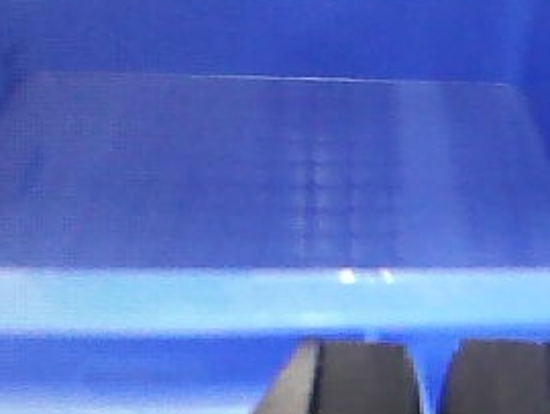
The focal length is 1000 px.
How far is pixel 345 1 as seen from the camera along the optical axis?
1.865ft

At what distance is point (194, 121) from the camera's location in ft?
1.817

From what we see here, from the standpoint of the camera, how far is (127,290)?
18.6cm

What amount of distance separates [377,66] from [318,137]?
0.078 metres

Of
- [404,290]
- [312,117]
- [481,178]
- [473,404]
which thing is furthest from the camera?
[312,117]

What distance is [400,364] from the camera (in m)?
0.113

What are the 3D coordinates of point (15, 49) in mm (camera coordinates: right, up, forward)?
(-140, 86, 572)

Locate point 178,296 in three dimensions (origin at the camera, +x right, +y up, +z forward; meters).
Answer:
(-0.017, -0.016, 0.184)

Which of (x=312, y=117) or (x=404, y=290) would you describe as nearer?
(x=404, y=290)

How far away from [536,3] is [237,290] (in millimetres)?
407

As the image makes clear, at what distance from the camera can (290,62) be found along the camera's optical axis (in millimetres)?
588

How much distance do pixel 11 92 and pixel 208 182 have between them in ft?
0.451

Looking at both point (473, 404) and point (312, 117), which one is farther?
point (312, 117)

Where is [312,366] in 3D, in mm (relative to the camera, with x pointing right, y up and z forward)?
(4, -18, 113)

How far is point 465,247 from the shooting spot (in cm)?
45.0

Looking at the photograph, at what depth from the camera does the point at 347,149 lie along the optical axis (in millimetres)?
525

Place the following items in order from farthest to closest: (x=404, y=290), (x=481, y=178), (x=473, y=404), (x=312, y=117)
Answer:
1. (x=312, y=117)
2. (x=481, y=178)
3. (x=404, y=290)
4. (x=473, y=404)

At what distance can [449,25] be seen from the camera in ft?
1.872

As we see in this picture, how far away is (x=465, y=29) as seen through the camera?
0.570 metres

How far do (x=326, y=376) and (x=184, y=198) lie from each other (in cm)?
38.4

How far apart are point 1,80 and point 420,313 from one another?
0.420 m

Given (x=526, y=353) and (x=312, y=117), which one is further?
(x=312, y=117)
